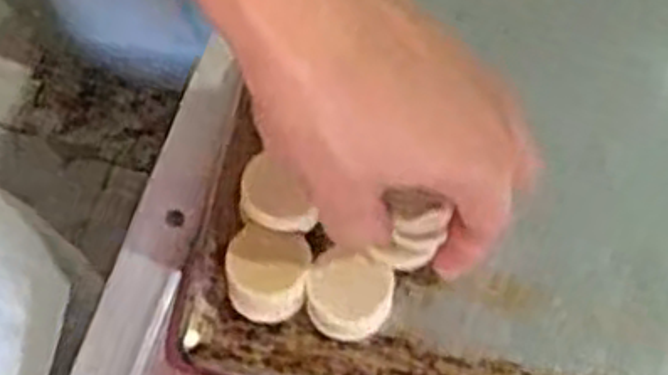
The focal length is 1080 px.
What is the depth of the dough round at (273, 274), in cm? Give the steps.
Opposite edges: (260, 225), (260, 324)
Actual span ≈ 4.0 cm
Span in pixels = 324 - 225 = 99 px
Distance = focal length * actual span / span in pixels = 1080 * 4.0 / 99 = 43.6 cm
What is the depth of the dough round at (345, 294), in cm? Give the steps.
Opposite edges: (343, 249), (343, 342)
Actual span ≈ 3.8 cm
Span in pixels = 342 - 249 = 93 px
Distance = focal length * actual span / span in pixels = 1080 * 3.8 / 93 = 44.1 cm
